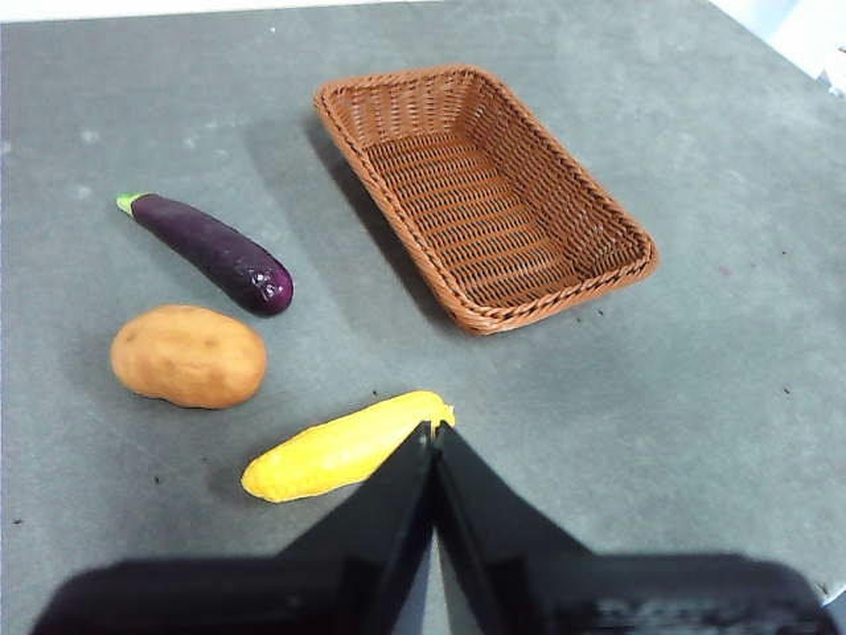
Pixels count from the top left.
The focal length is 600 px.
Prompt: lateral offset of the yellow cob seen at <341, 449> from the gripper fingers? A rough figure will do. Reply in plain English.
Response: From here, 5 cm to the left.

Prompt: Based on the hand-eye camera, up or down to aim at the yellow cob seen at <341, 449>? Reply in plain English.
Response: Go down.

Prompt: What distance along the pointing axis separates the jaws from the yellow cob seen at <341, 449>? A rough figure will do. Reply in plain English.
Response: Roughly 19 cm.

